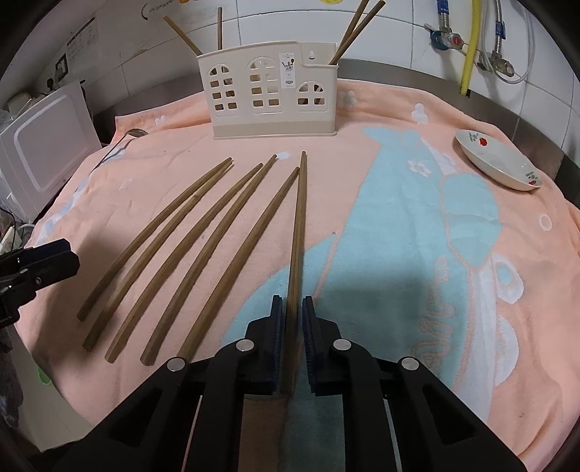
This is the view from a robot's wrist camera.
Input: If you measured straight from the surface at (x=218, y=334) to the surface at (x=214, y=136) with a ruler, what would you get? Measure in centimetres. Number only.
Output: 30.9
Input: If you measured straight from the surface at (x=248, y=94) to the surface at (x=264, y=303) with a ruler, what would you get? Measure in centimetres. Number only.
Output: 27.1
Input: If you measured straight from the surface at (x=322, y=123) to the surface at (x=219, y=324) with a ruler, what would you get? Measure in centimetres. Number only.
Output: 28.2
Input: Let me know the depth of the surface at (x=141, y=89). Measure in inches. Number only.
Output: 14.0
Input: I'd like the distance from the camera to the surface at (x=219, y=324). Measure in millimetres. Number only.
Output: 123
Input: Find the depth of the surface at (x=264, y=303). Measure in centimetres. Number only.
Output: 13.1
